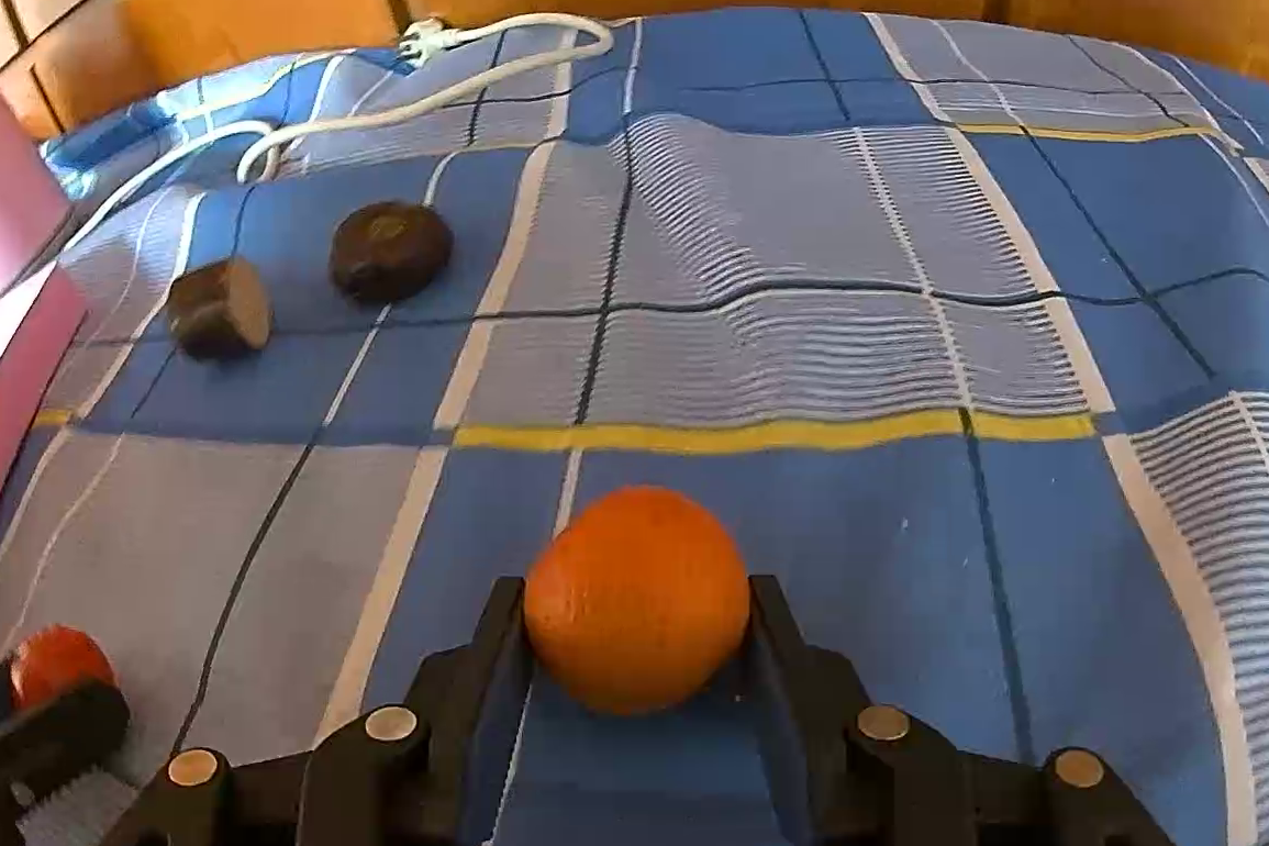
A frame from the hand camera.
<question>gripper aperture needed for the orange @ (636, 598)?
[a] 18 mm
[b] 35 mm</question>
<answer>[b] 35 mm</answer>
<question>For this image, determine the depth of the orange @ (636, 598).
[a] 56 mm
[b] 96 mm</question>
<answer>[b] 96 mm</answer>
